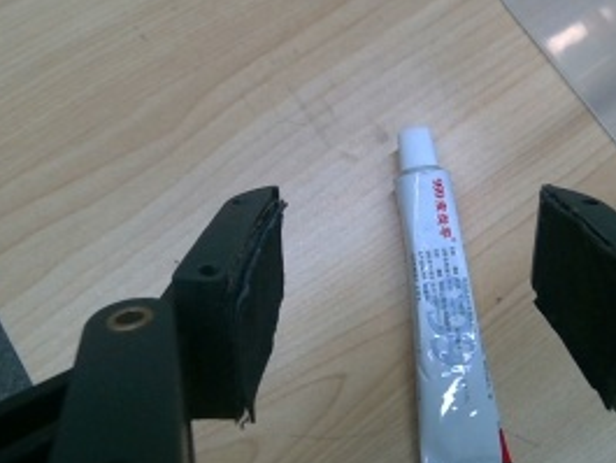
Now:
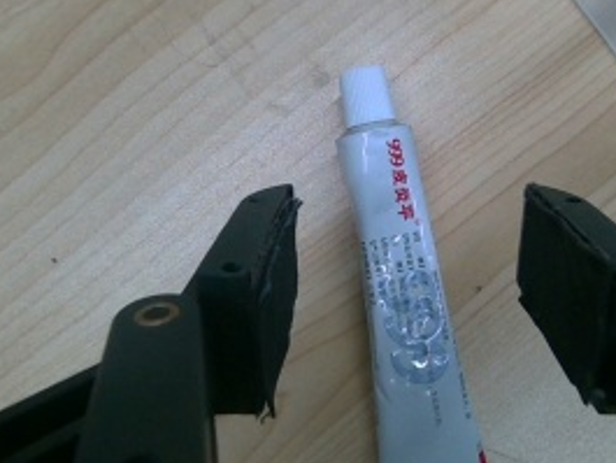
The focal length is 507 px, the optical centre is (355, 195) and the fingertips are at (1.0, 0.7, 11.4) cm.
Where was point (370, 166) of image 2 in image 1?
[420, 197]
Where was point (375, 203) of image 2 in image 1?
[422, 224]
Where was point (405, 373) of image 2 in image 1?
[441, 356]
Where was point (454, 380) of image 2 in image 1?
[479, 365]
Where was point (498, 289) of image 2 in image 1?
[515, 300]
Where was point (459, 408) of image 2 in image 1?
[483, 389]
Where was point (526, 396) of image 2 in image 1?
[538, 390]
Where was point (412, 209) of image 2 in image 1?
[450, 231]
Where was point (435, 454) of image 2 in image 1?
[465, 422]
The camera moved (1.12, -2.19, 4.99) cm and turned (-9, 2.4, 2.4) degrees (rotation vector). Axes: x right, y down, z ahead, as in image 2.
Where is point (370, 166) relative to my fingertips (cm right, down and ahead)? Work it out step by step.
Match in image 1: (420, 197)
Lens distortion: small
Without the rotation = (420, 197) rotated by (9, -2.4, -2.4) degrees = (397, 115)
Disparity in y = 115 - 166 = -51 px
Pixels from centre = 115 - 195 = -80 px
Depth = (focal length · move down - pixels from centre · move ahead) / disparity = (507 · (-2.19) - (-80) · 4.99) / (-51) = (-1110.33 - (-399.2)) / (-51) = -711.13 / (-51) = 13.9 cm
Right of the camera = (x - centre x) · depth / focal length = (370 - 355) · 13.9 / 507 = 0.4 cm
Down from the camera = (y - centre y) · depth / focal length = (166 - 195) · 13.9 / 507 = -0.8 cm
Offset = (right, down, depth) - fingertips = (0.4, -0.8, 13.9) - (1.0, 0.7, 11.4) = (-0.6, -1.5, 2.5) cm
Is that point where the fingertips would close? no
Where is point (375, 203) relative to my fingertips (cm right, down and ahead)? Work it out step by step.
Match in image 1: (422, 224)
Lens distortion: small
Without the rotation = (422, 224) rotated by (9, -2.4, -2.4) degrees = (400, 142)
Disparity in y = 142 - 203 = -61 px
Pixels from centre = 142 - 195 = -53 px
Depth = (focal length · move down - pixels from centre · move ahead) / disparity = (507 · (-2.19) - (-53) · 4.99) / (-61) = (-1110.33 - (-264.47)) / (-61) = -845.86 / (-61) = 13.9 cm
Right of the camera = (x - centre x) · depth / focal length = (375 - 355) · 13.9 / 507 = 0.5 cm
Down from the camera = (y - centre y) · depth / focal length = (203 - 195) · 13.9 / 507 = 0.2 cm
Offset = (right, down, depth) - fingertips = (0.5, 0.2, 13.9) - (1.0, 0.7, 11.4) = (-0.5, -0.5, 2.5) cm
Is that point where the fingertips would close? no
